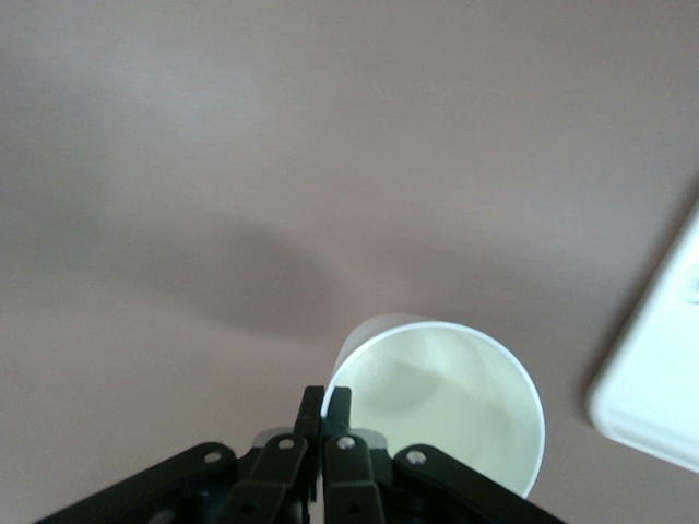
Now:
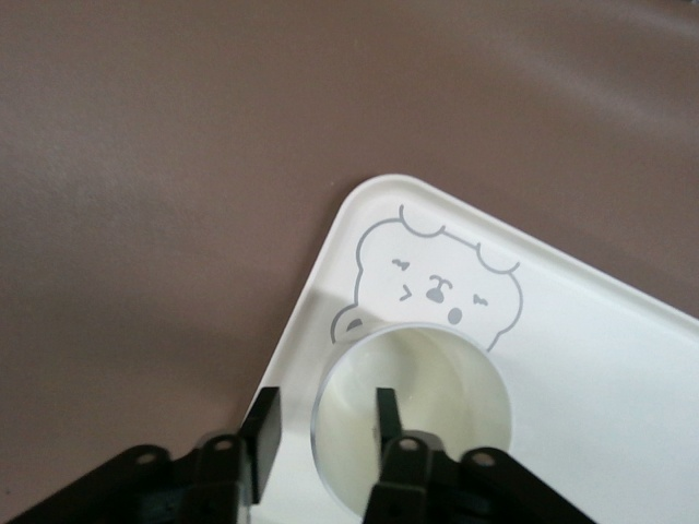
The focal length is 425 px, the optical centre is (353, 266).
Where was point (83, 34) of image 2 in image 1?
[517, 57]
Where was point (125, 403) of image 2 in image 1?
[531, 334]
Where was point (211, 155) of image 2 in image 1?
[605, 152]
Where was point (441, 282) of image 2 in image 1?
out of view
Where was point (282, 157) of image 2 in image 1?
[658, 151]
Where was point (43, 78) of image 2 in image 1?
[487, 96]
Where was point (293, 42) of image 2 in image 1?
[680, 48]
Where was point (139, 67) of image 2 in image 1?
[556, 82]
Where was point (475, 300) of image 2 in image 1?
out of view
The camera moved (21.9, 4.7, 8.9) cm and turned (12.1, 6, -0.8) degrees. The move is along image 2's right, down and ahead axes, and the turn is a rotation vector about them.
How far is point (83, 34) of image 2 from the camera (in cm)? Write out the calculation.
In image 1: (517, 57)
Lens distortion: small
Corrected for the turn = (517, 57) rotated by (-12.1, -6, 0.8) degrees = (460, 166)
Disparity in x = 460 − 83 = 377 px
Pixels from centre = 460 − 353 = 107 px
Depth = (focal length × move right − pixels from centre × move ahead) ÷ disparity = (425 × 21.9 − 107 × 8.9) ÷ 377 = (9307.5 − 952.3) ÷ 377 = 8355.2 ÷ 377 = 22.2 cm
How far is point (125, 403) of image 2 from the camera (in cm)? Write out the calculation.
In image 1: (531, 334)
Lens distortion: small
Corrected for the turn = (531, 334) rotated by (-12.1, -6, 0.8) degrees = (488, 429)
Disparity in x = 488 − 125 = 363 px
Pixels from centre = 488 − 353 = 135 px
Depth = (focal length × move right − pixels from centre × move ahead) ÷ disparity = (425 × 21.9 − 135 × 8.9) ÷ 363 = (9307.5 − 1201.5) ÷ 363 = 8106 ÷ 363 = 22.3 cm
